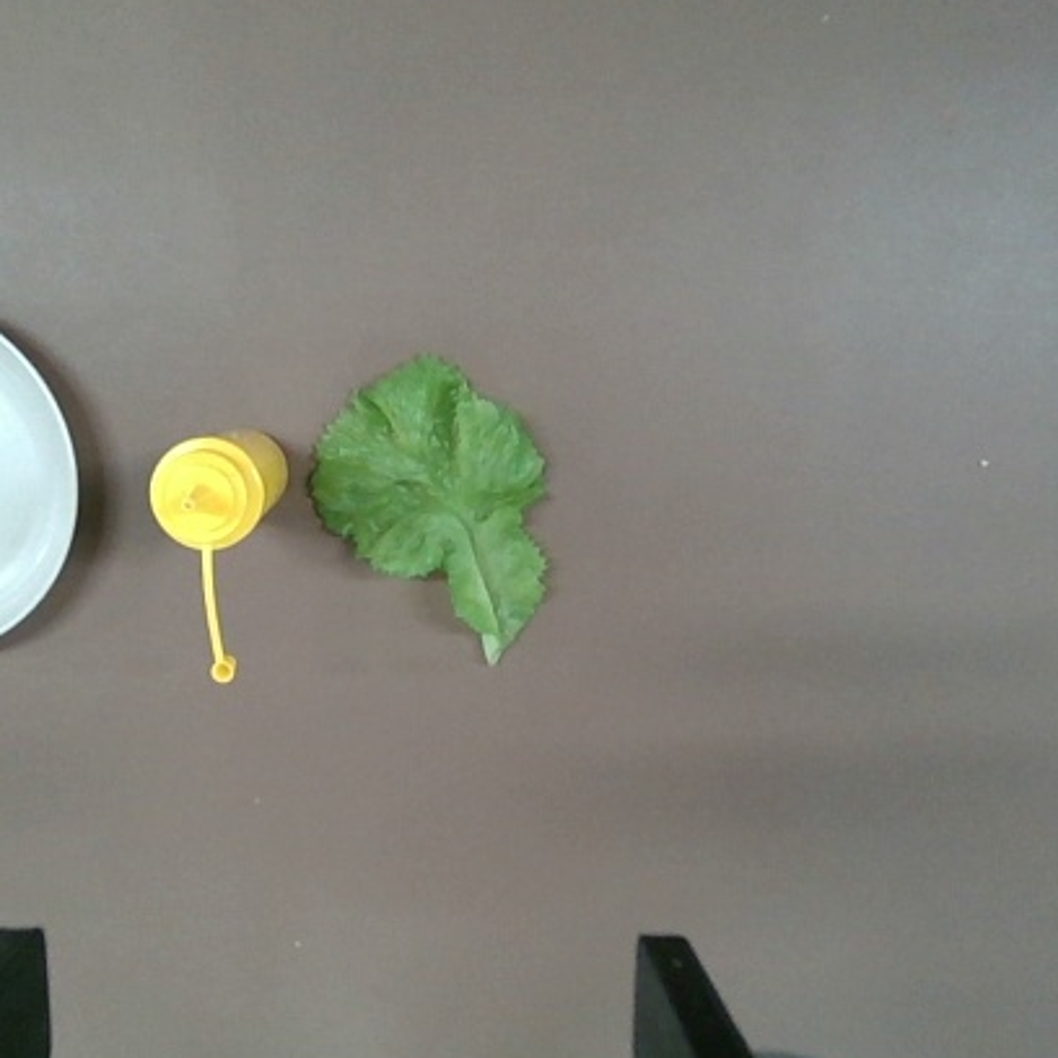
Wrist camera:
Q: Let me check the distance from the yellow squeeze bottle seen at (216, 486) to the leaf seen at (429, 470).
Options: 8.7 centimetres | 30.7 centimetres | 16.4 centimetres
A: 16.4 centimetres
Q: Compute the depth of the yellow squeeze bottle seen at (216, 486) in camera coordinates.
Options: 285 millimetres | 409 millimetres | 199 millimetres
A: 409 millimetres
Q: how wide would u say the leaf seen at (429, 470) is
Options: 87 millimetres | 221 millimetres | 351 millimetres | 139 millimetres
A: 139 millimetres
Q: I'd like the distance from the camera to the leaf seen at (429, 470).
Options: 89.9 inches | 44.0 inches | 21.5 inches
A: 21.5 inches
